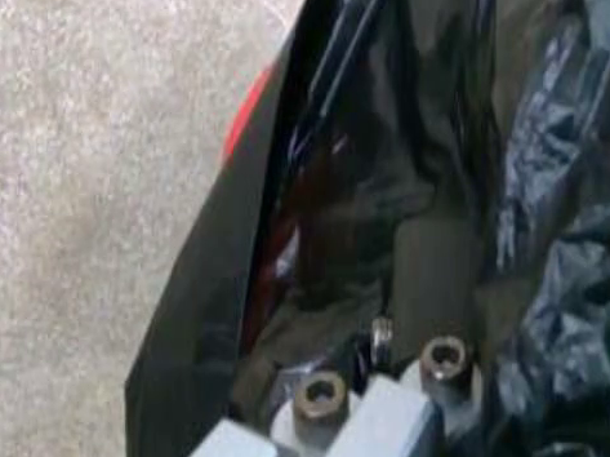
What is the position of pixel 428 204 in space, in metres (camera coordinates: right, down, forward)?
(0.024, -0.004, 0.121)

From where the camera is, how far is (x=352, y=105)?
5.54 inches

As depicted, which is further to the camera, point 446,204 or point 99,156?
point 99,156

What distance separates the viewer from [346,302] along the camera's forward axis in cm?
12.8

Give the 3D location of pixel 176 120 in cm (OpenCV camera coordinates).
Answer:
(-7.6, -5.0, 40.2)

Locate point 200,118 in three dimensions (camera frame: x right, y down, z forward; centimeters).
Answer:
(-6.3, -5.2, 41.0)

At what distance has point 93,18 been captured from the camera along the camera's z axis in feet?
1.25

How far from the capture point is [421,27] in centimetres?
12.8

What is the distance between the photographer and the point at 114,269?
0.38m

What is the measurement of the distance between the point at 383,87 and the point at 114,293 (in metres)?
0.28

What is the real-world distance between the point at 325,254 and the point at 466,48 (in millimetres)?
45

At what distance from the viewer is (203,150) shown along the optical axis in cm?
41.0

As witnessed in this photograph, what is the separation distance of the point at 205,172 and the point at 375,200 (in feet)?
0.95

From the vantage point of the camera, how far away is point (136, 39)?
39.1 cm

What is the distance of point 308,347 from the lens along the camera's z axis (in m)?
0.12

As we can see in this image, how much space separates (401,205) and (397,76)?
2.1 centimetres

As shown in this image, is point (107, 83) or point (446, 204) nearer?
point (446, 204)

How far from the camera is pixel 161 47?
398mm

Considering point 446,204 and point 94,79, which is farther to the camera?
point 94,79

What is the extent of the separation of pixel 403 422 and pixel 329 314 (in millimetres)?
44
